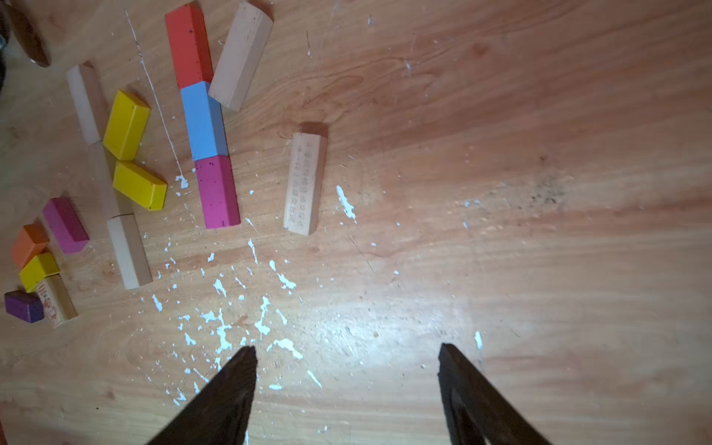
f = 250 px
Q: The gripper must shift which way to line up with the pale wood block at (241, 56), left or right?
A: left
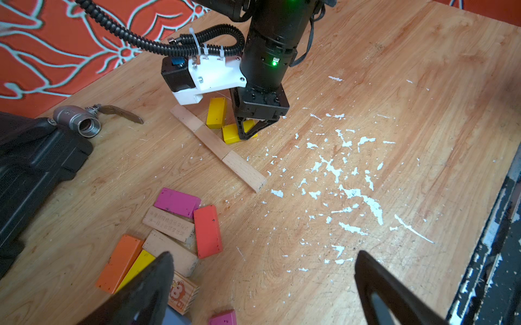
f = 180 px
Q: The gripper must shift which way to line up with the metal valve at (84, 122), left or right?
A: left
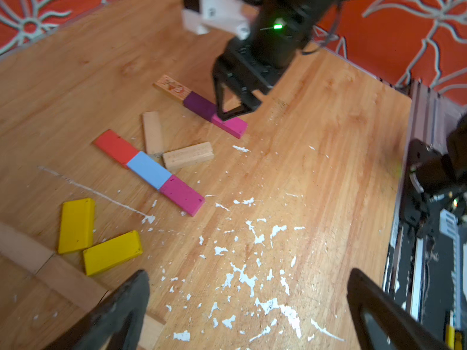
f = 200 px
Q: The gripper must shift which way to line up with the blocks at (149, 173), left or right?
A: left
